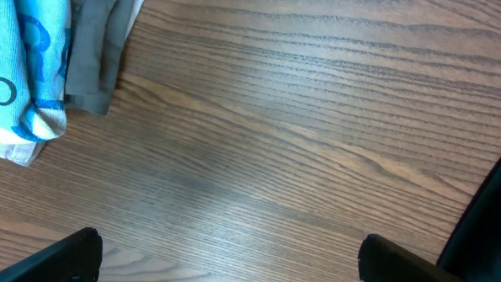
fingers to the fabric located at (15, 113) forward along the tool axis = 2.5 in
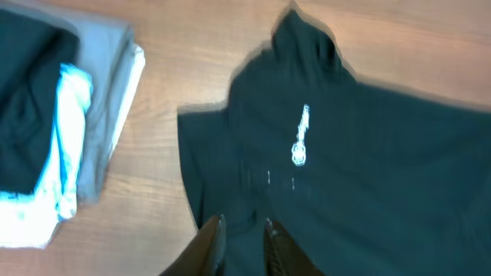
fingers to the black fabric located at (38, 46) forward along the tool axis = 8.1 in
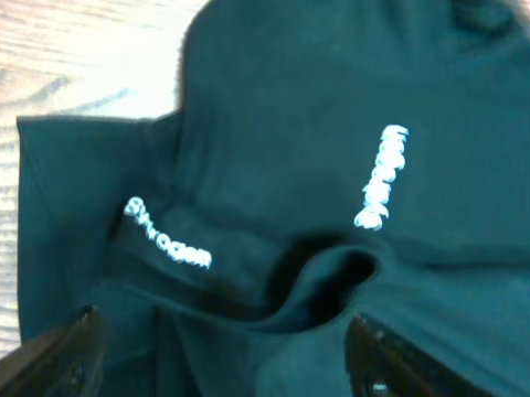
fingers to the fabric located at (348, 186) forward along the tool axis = 4.9 in
